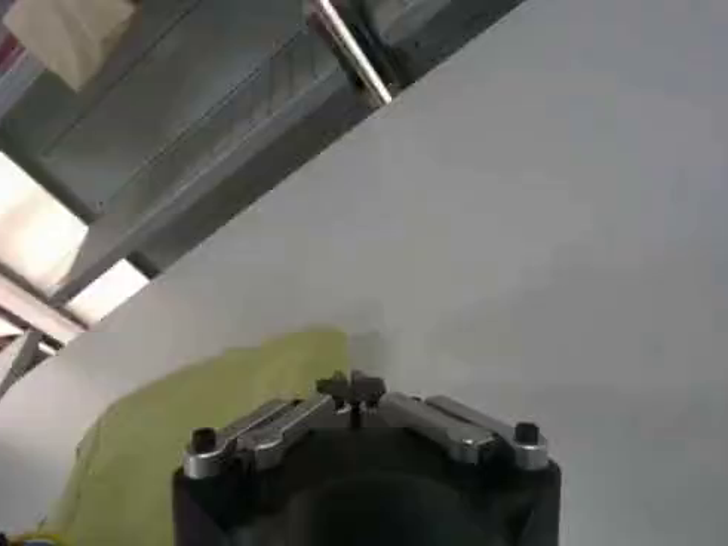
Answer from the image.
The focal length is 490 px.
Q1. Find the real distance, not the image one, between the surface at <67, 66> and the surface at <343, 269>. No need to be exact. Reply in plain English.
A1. Around 81 centimetres.

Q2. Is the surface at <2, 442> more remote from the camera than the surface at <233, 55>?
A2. no

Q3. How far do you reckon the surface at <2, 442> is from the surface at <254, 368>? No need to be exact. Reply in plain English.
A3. Around 45 centimetres.

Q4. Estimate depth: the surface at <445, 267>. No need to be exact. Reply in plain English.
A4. That's 30 centimetres.

